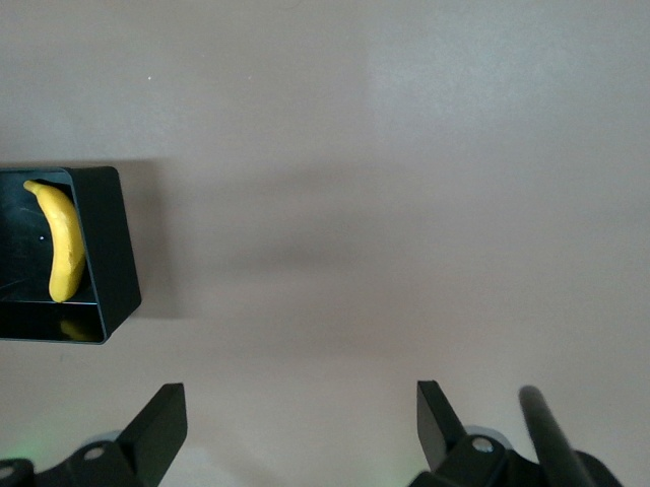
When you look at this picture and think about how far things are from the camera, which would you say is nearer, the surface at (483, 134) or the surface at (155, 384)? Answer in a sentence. In this photo, of the surface at (483, 134) and the surface at (155, 384), the one closer to the camera is the surface at (483, 134).
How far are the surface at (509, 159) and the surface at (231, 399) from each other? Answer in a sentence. The vector from the surface at (509, 159) to the surface at (231, 399) has a length of 55.8 centimetres.
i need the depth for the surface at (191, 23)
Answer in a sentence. Measured from the camera, the surface at (191, 23) is 48.9 centimetres away.
